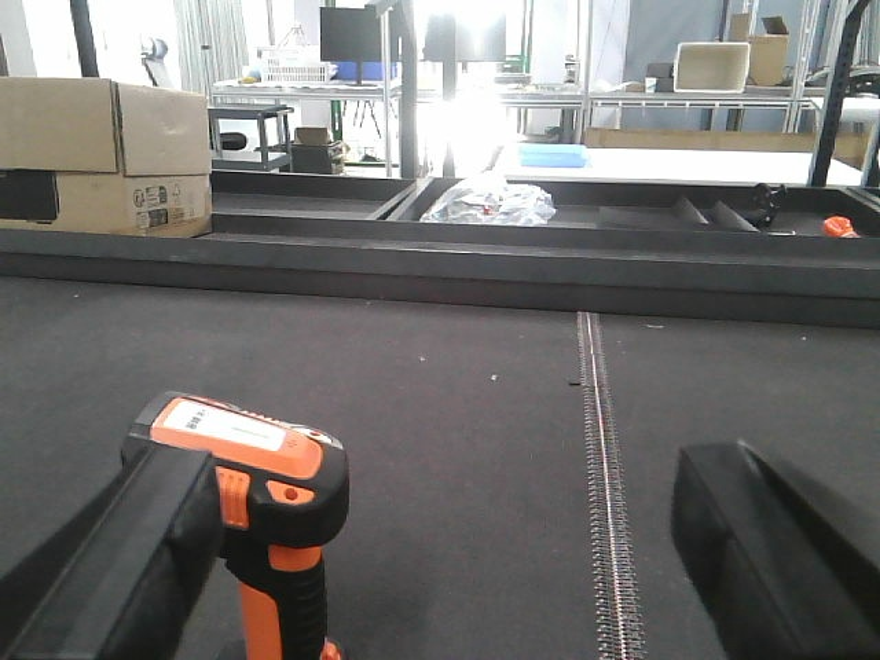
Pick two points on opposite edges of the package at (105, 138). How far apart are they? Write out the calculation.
Physical span ≈ 22.3 cm
Opposite edges: (105, 80), (105, 233)
Span in the image = 233 - 80 = 153 px
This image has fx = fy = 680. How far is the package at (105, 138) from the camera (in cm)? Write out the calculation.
Depth = focal length × physical span / span in the image = 680 × 22.3 / 153 = 99.1 cm
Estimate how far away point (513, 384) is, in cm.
73.7
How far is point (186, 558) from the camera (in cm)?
9.4
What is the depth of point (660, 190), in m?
1.889
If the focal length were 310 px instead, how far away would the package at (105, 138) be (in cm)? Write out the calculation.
Depth = focal length × physical span / span in the image = 310 × 22.3 / 153 = 45.2 cm
